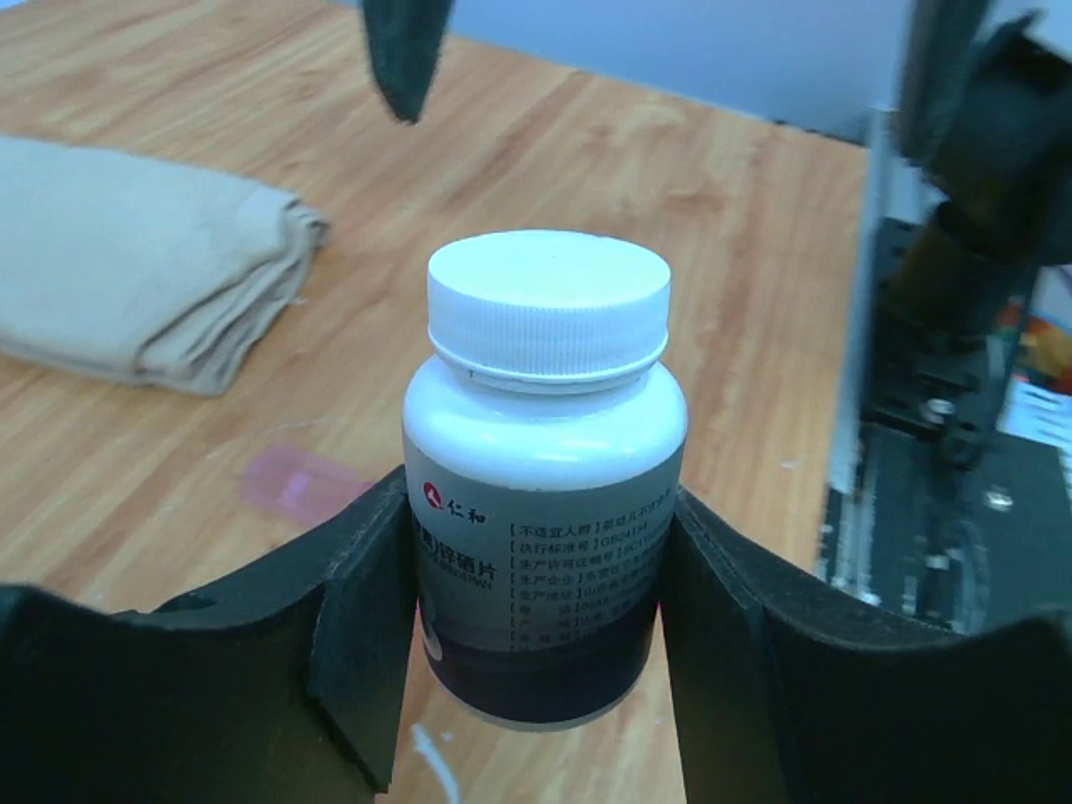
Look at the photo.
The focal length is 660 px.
<question>What's your best estimate of how long the upright white-capped pill bottle is?
1: 13.0 centimetres 2: 9.0 centimetres</question>
<answer>2</answer>
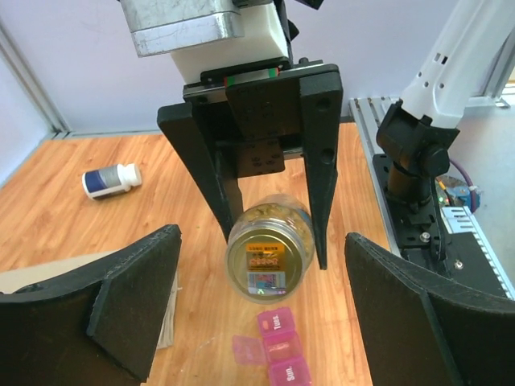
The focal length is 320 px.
<question>What's your best estimate of how long the small white-capped bottle is?
1: 37.5 centimetres 2: 9.4 centimetres 3: 18.7 centimetres</question>
<answer>2</answer>
